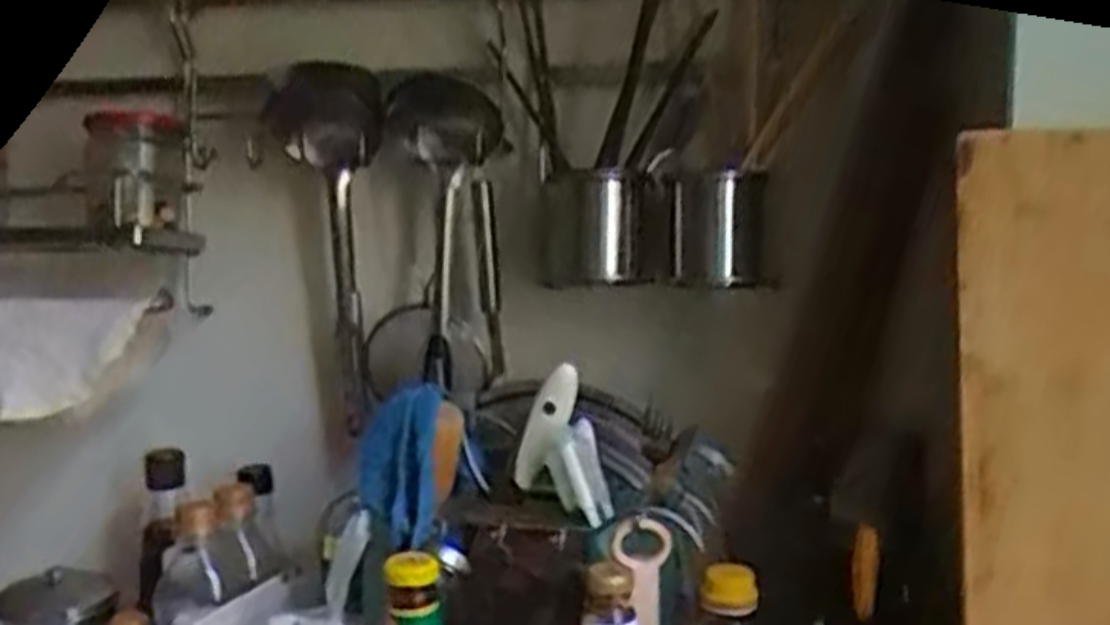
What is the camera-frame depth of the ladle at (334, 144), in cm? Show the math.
Edge pixels: (368, 70), (347, 431)
True span across the view: about 30.9 cm
Span in pixels = sqrt((368 - 347)^2 + (431 - 70)^2) = 362 px
Focal length: about 1140 px
Distance = focal length * true span / span in pixels = 1140 * 30.9 / 362 = 97.3 cm
